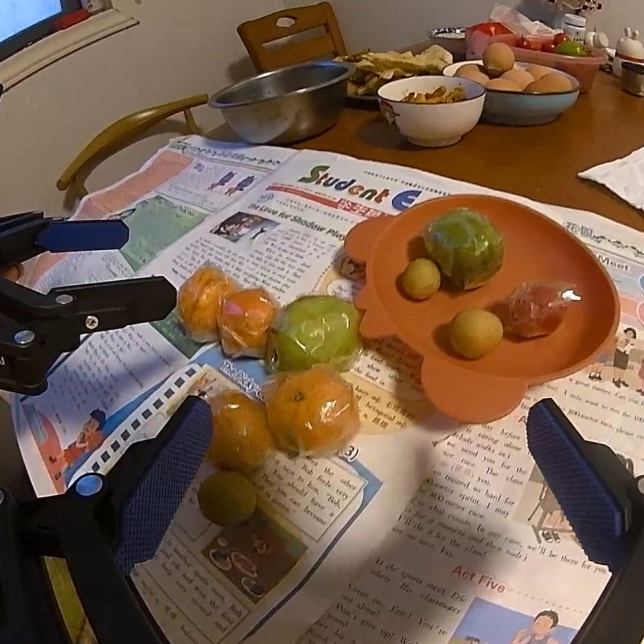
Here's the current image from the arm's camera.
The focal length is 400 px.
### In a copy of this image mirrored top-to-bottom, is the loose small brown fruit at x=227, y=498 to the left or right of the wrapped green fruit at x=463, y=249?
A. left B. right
A

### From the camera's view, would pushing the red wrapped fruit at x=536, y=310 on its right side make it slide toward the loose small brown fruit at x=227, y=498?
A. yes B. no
A

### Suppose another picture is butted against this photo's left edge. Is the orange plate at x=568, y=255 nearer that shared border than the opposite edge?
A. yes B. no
B

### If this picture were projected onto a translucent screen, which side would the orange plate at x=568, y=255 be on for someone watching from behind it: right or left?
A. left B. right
A

